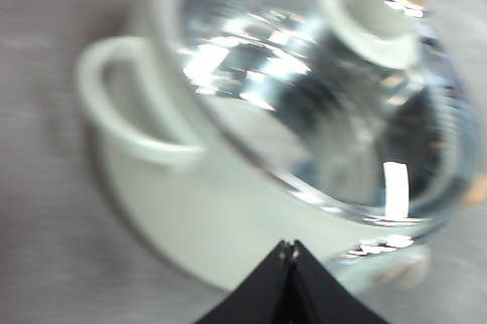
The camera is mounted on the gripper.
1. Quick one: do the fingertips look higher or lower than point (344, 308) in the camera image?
The fingertips are higher in the camera image.
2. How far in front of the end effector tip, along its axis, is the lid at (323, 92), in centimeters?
I'd say 29.8 centimeters.
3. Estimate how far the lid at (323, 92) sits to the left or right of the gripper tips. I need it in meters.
Roughly 0.031 meters right.
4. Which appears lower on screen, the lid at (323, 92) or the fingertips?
In the picture, the fingertips appear lower than the lid at (323, 92).
